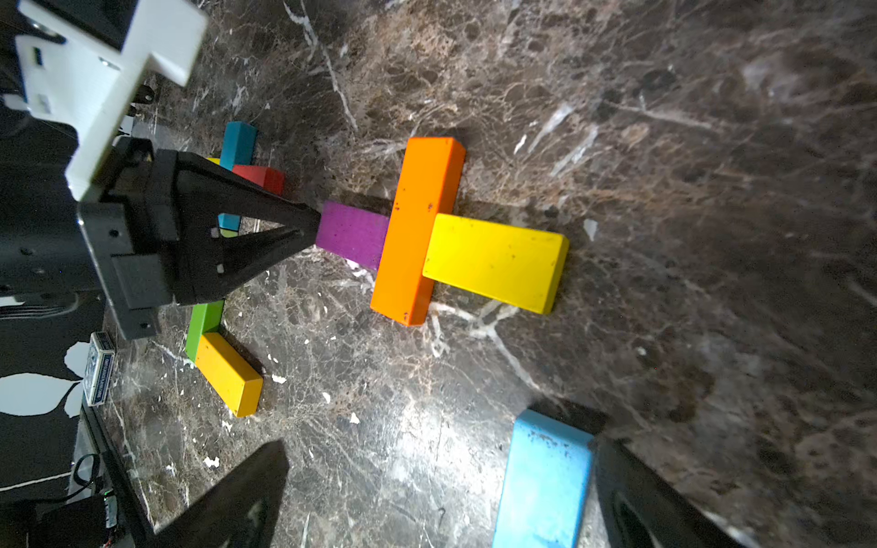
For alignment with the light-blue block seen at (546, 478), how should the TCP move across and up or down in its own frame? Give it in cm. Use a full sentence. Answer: The in-plane displacement from the gripper axis to the light-blue block seen at (546, 478) amounts to 4.1 cm right and 2.4 cm down.
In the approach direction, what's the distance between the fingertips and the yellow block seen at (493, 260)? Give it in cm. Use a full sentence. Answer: Along the tool axis, the yellow block seen at (493, 260) sits beyond the tool tip by 5.9 cm.
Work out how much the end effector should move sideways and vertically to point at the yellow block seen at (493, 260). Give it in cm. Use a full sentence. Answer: To center the yellow block seen at (493, 260) on the tool axis, the gripper moves 2.4 cm right and 3.6 cm up.
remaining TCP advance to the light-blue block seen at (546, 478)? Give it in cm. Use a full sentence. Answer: Projected onto the approach axis, the distance from the fingertips to the light-blue block seen at (546, 478) comes to 1.0 cm.
